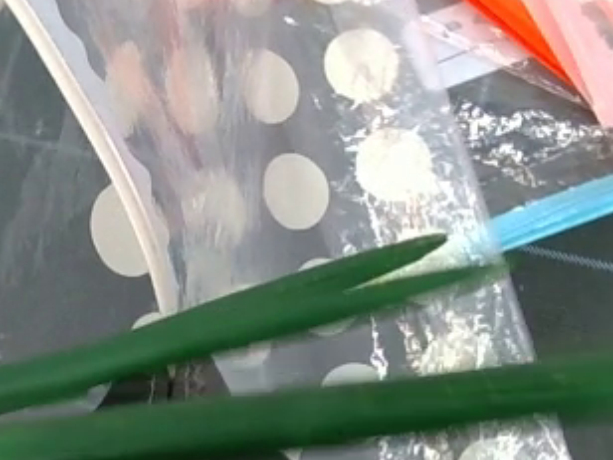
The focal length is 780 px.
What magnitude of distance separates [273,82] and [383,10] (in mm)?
54

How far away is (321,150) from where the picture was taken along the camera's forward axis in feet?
1.088

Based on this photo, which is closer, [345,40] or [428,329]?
[428,329]

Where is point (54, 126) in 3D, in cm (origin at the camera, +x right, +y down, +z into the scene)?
(-10.3, -4.3, 31.2)

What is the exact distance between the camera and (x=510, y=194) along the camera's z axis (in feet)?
1.029

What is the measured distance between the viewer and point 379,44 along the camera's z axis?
0.337 meters

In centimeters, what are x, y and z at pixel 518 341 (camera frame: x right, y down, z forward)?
(7.8, 4.2, 30.2)

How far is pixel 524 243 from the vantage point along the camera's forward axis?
31.2 centimetres

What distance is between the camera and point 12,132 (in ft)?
1.015

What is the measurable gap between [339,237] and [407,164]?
0.040 meters

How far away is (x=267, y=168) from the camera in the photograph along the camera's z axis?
0.323 meters

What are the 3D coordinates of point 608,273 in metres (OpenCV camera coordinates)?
(0.110, 0.017, 0.307)

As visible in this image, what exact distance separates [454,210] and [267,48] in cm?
10.1

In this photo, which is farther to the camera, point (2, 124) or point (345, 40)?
point (345, 40)

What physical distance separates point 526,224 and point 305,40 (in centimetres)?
11.7

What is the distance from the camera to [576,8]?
1.010ft

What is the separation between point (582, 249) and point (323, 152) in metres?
0.106

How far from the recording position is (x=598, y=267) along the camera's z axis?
308 millimetres

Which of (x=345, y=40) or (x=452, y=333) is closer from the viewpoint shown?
(x=452, y=333)

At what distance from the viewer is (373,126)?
33.3 cm

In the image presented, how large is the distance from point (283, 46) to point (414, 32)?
53mm
